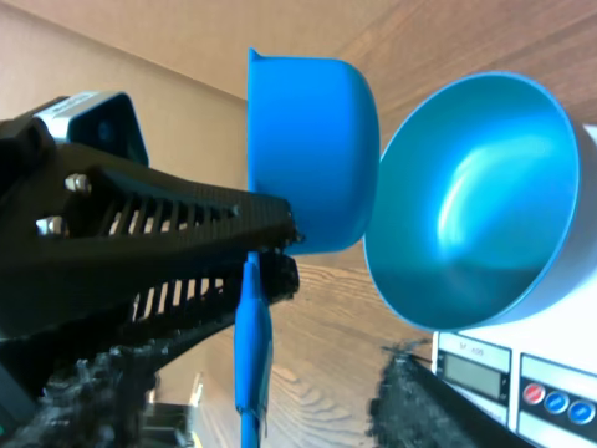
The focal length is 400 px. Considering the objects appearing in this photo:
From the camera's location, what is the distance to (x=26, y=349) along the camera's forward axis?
0.316 ft

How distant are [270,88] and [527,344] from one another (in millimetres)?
257

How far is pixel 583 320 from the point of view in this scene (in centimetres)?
25.5

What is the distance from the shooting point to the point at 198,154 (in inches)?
37.51

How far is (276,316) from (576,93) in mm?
503

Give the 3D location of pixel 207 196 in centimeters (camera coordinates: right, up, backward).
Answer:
(-2.7, 0.8, -11.6)

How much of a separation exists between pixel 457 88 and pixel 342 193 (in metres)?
0.196

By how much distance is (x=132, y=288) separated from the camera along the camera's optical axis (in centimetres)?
9.5

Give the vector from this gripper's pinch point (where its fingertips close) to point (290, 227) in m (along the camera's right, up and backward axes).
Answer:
(0.005, 0.034, -0.018)

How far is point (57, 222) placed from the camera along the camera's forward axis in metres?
0.094

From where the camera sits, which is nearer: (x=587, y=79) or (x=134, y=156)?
(x=134, y=156)

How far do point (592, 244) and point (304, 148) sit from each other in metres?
0.183

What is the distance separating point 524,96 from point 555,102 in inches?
1.62

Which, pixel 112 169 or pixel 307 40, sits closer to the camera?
pixel 112 169

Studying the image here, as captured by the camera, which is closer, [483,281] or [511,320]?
[511,320]

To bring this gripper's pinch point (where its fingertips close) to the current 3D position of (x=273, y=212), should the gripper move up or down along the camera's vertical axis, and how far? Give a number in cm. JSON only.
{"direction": "up", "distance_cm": 3.8}

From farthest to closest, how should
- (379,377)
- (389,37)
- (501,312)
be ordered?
(389,37) > (379,377) > (501,312)

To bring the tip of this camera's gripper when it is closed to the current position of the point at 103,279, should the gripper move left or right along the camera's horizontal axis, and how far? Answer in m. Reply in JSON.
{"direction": "left", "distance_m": 0.038}

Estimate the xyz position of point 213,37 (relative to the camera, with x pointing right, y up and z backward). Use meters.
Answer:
(-0.156, 0.340, -0.726)

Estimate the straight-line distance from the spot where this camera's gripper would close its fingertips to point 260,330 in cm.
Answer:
1.5

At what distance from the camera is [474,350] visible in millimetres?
317

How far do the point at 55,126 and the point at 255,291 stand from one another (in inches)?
4.00

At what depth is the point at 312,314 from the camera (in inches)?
22.71

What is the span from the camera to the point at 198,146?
37.49 inches

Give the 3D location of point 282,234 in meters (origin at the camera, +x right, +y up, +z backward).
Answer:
(-0.004, -0.003, -0.111)

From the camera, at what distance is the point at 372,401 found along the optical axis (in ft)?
1.411

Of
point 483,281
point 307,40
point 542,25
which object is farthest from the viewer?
point 307,40
